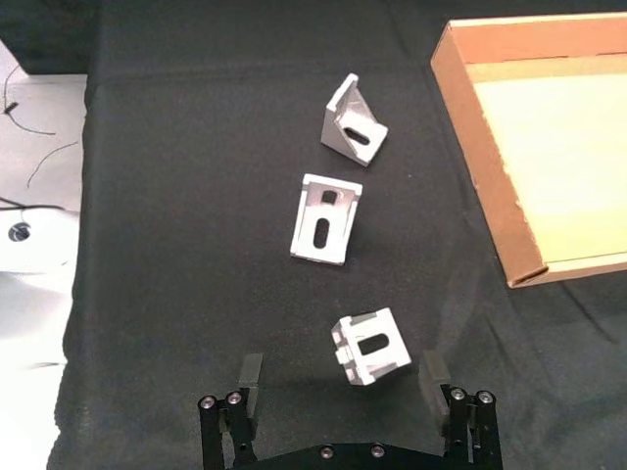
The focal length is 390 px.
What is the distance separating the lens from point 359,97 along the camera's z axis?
0.268m

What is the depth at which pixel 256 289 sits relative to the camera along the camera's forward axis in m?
0.242

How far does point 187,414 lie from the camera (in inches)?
8.43

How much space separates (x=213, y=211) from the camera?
0.847ft

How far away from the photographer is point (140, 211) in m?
0.254

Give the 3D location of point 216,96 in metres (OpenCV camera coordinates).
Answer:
(-0.074, -0.106, 0.292)

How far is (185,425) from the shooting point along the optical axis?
0.212 m

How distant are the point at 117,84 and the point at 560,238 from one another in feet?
1.139

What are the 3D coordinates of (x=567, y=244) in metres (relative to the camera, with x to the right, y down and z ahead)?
(0.185, 0.006, 0.277)

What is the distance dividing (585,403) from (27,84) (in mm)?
1350

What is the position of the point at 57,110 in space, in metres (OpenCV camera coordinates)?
(-0.678, -0.334, 1.013)

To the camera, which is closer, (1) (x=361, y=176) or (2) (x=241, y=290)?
(2) (x=241, y=290)

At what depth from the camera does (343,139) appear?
267 millimetres

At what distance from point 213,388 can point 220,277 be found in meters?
0.065

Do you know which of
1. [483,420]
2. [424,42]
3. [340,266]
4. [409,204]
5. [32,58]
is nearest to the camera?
[483,420]

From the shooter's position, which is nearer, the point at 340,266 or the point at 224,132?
the point at 340,266

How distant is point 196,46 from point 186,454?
0.952 ft

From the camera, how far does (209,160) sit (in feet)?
0.891

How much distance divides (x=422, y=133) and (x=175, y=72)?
197mm

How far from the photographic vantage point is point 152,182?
26.2 centimetres

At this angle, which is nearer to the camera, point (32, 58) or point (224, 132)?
point (224, 132)

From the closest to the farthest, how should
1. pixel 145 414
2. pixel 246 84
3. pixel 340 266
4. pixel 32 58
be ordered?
pixel 145 414 → pixel 340 266 → pixel 246 84 → pixel 32 58

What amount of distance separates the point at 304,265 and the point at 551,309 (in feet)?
0.554
